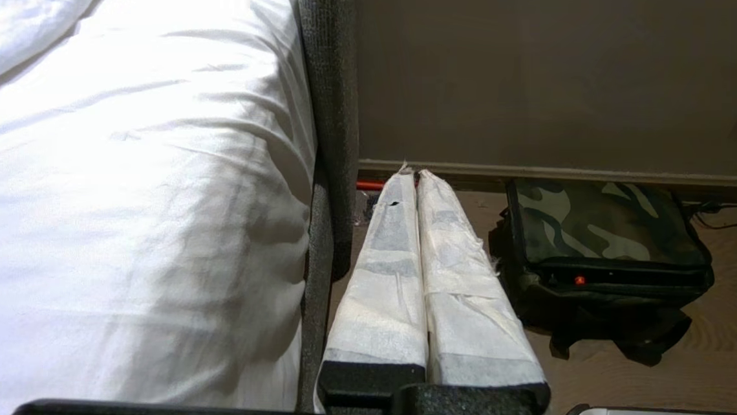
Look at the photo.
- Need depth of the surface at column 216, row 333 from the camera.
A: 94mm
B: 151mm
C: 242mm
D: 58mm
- C
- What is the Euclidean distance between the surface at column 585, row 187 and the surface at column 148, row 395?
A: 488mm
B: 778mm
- B
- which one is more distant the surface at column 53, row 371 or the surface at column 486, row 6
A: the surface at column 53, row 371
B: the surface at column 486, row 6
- B
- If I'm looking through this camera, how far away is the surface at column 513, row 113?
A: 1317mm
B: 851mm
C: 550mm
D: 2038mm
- B
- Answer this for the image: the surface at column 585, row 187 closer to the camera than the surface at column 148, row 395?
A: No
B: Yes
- A
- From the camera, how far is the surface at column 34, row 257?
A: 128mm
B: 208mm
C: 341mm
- B
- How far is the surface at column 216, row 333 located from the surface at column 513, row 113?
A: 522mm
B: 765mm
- B
